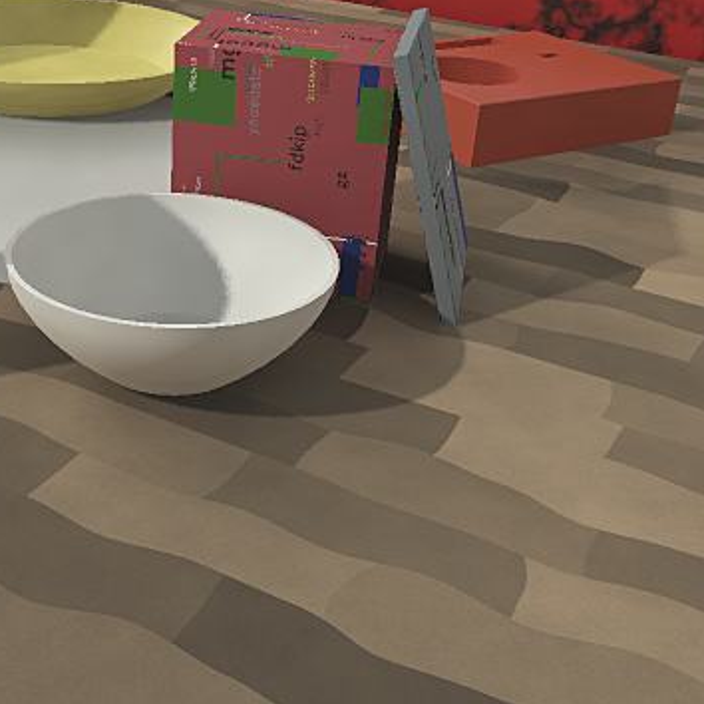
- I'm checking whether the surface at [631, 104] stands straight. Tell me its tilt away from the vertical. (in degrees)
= 0
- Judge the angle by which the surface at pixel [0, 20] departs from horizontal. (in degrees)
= 40
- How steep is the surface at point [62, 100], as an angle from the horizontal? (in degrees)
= 40
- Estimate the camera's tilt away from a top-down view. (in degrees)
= 62
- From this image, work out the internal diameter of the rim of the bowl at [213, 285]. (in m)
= 0.084
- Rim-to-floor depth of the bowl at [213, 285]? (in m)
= 0.029
